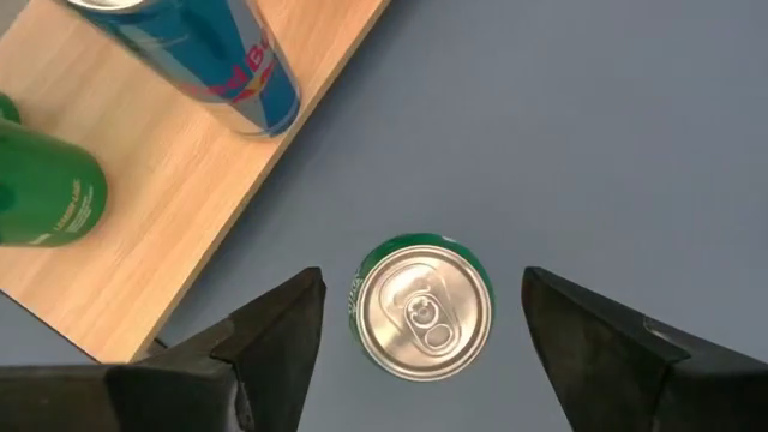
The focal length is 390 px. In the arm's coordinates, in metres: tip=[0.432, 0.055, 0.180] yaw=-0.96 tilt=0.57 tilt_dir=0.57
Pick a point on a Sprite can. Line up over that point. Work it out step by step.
Sprite can: pixel (426, 313)
Spot straight below the gripper: (411, 293)
Error right in the image ≈ 0.006 m
Error up in the image ≈ -0.008 m
Image right, in the arm's axes = (cos(yaw), sin(yaw)) = (cos(-0.96), sin(-0.96)) = (0.574, -0.819)
Image up, in the arm's axes = (-sin(yaw), cos(yaw)) = (0.819, 0.574)
Move = error right × image right + error up × image up = 0.006 × (0.574, -0.819) + (-0.008) × (0.819, 0.574) = (-0.003, -0.010) m
Goal = tip + move = (0.432, 0.055) + (-0.003, -0.010) = (0.429, 0.045) m
Distance to move = √((-0.003)² + (-0.010)²) = 0.010 m
Already lined up (within 0.02 m)? 0.010 < 0.02, so yes
